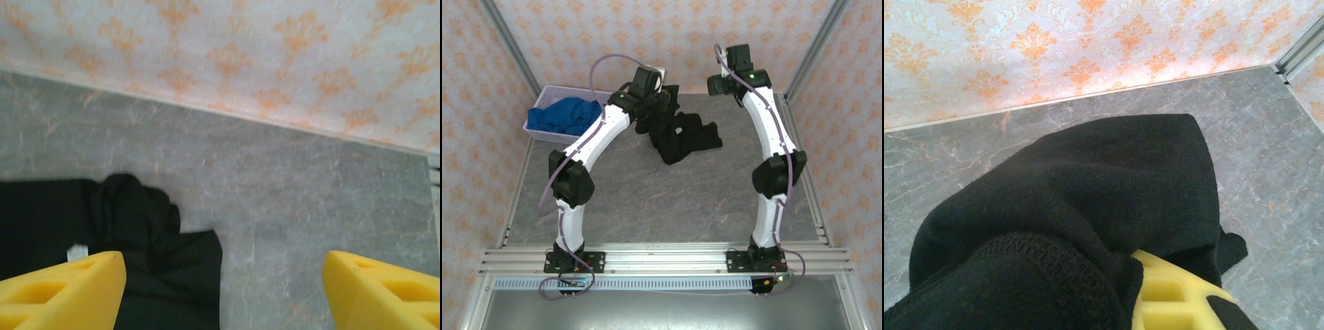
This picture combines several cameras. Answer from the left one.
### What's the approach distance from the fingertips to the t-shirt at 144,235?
Close to 17.7 cm.

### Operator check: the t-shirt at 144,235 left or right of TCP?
Left for the t-shirt at 144,235.

